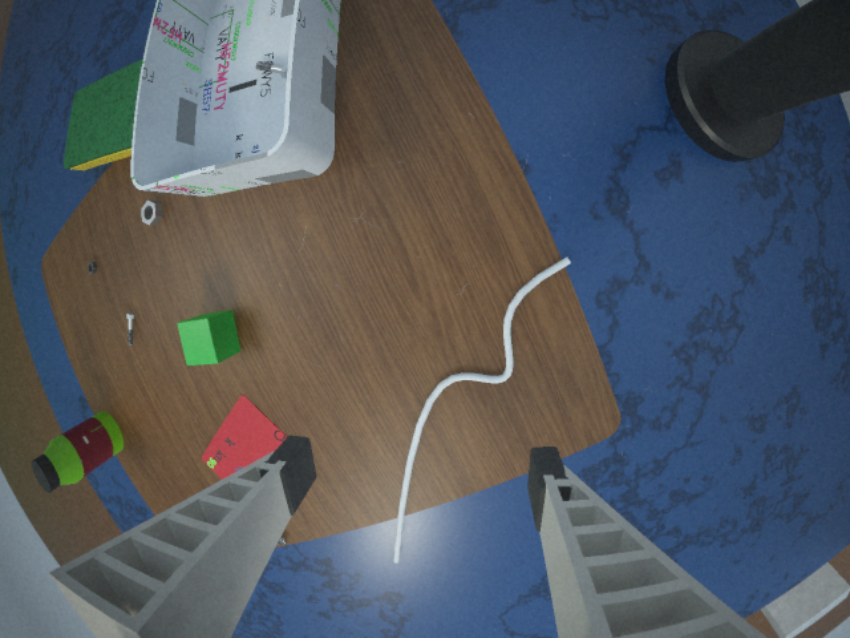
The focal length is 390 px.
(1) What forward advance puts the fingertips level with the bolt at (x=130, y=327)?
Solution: 8.6 centimetres
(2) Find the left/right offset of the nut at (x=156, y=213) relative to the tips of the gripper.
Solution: left 20.0 centimetres
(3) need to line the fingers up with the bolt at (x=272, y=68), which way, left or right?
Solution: left
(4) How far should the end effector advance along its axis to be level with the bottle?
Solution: 3.2 centimetres
